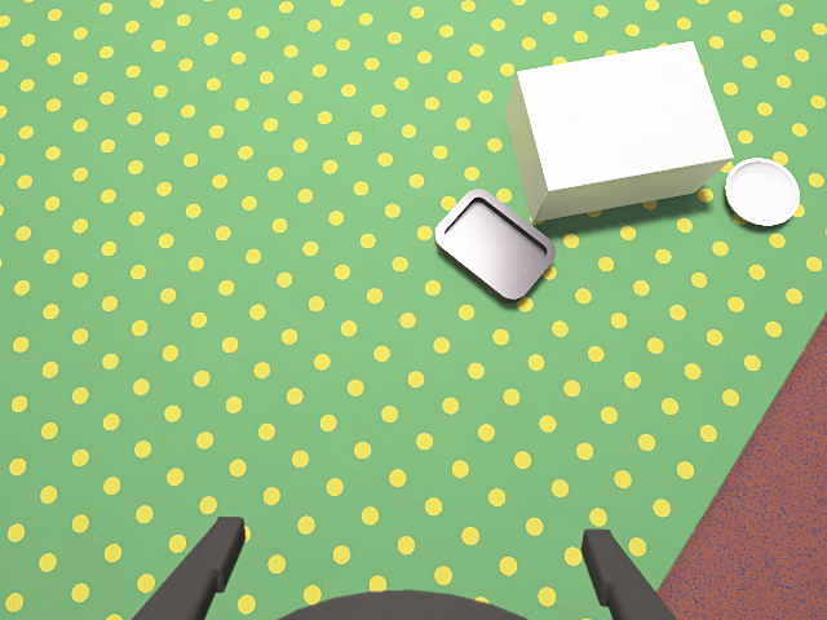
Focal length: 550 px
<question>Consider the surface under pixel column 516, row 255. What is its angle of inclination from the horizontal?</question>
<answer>0 deg</answer>
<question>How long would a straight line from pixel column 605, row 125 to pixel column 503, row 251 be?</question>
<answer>0.13 metres</answer>
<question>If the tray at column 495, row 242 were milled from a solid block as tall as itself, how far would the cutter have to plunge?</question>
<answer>0.01 metres</answer>
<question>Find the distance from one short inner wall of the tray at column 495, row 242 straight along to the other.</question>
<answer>0.08 metres</answer>
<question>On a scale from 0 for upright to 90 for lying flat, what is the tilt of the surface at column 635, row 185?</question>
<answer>0 deg</answer>
